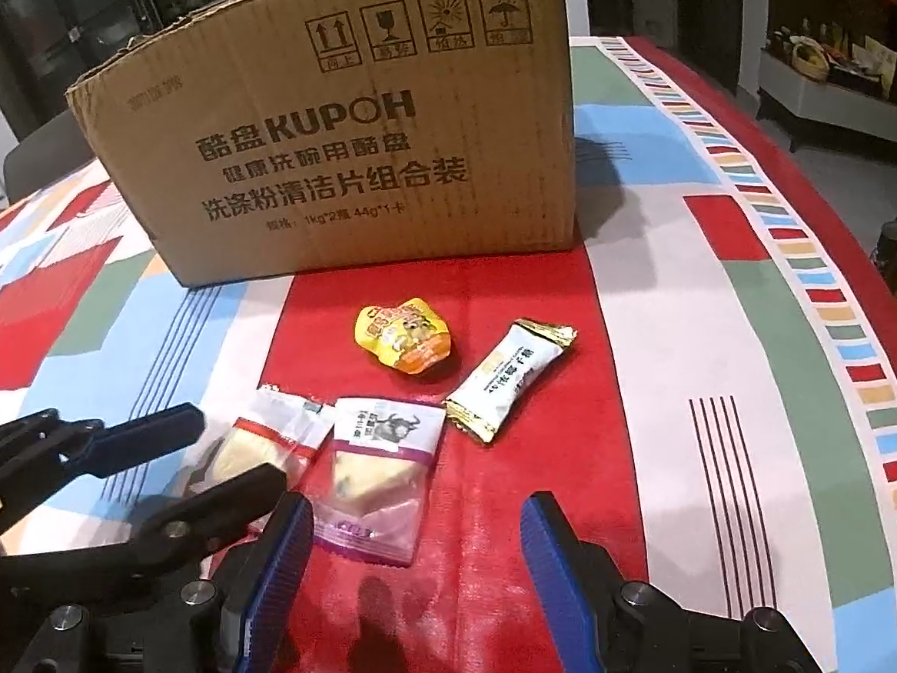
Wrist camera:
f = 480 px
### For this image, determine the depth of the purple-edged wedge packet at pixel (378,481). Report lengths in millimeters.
158mm.

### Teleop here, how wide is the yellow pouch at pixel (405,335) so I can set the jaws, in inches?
1.5in.

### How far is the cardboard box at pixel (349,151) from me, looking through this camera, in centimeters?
18.5cm.

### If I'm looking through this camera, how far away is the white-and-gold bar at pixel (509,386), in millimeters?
170mm.

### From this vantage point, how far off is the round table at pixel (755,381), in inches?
6.2in.

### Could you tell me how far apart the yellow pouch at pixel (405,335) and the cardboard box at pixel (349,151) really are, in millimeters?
83mm.

